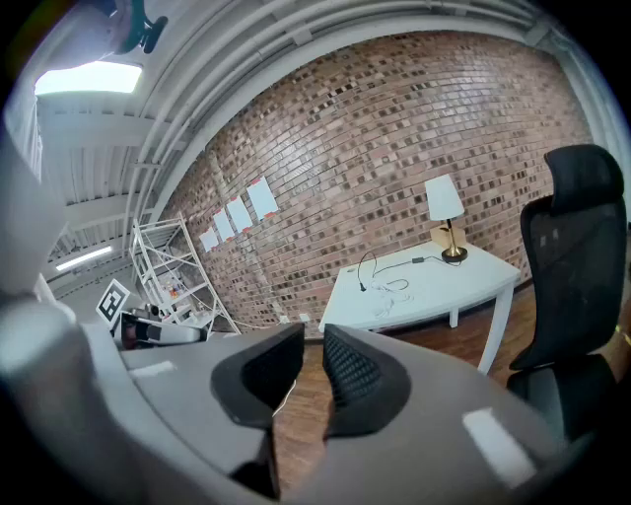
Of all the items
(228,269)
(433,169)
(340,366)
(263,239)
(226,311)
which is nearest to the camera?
(340,366)

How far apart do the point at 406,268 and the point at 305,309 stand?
952 millimetres

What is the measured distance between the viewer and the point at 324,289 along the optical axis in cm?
119.5

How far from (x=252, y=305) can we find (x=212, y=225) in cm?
97.9

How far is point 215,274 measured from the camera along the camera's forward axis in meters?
1.631

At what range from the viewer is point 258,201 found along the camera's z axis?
115.5cm

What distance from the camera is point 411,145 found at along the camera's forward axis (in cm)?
71.8

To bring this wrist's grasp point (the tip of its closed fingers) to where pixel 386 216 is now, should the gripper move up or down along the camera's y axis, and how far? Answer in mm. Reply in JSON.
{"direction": "up", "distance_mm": 278}

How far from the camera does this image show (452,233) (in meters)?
0.531

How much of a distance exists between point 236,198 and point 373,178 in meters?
1.134

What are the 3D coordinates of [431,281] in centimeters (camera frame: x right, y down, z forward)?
(47.7, 12.3, 50.6)

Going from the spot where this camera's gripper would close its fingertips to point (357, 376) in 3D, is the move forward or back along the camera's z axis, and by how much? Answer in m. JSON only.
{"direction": "back", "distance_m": 0.041}

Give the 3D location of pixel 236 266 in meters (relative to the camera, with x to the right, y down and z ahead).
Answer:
(-0.809, 0.164, 1.457)

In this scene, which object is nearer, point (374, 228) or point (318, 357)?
point (374, 228)

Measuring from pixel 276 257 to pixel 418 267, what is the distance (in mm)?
1034

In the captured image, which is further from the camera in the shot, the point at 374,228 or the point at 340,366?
the point at 374,228

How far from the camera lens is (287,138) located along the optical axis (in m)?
0.938

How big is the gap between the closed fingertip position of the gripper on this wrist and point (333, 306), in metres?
0.603

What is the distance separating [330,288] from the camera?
3.862ft

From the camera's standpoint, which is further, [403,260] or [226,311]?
[226,311]

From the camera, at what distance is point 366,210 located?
3.048ft

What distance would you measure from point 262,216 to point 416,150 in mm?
1211

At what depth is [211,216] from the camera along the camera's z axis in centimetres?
138.0

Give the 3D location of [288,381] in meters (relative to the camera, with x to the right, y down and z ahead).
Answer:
(-0.018, 0.092, 0.085)

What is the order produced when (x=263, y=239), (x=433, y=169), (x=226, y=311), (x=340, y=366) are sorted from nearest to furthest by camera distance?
(x=340, y=366), (x=433, y=169), (x=263, y=239), (x=226, y=311)

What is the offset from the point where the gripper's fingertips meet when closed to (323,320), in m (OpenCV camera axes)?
(0.051, 0.239, 0.491)

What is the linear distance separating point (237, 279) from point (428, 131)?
2078 mm
